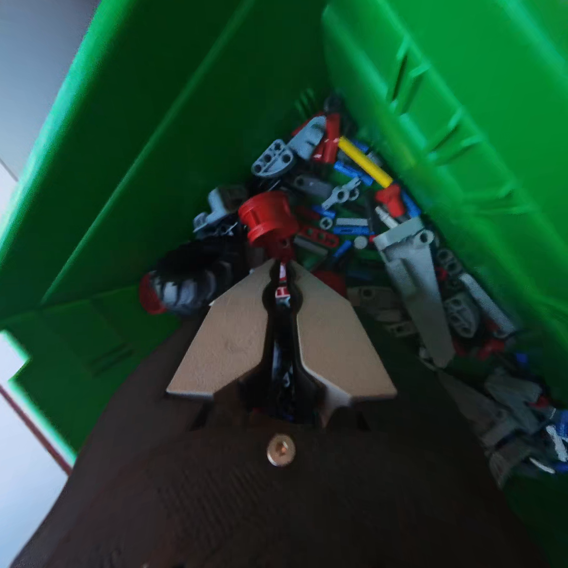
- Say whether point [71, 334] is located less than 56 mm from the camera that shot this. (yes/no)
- no
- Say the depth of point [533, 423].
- 132 mm
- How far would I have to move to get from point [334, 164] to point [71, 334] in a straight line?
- 183 mm
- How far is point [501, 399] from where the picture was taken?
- 132 mm
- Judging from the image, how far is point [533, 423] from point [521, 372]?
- 29 mm
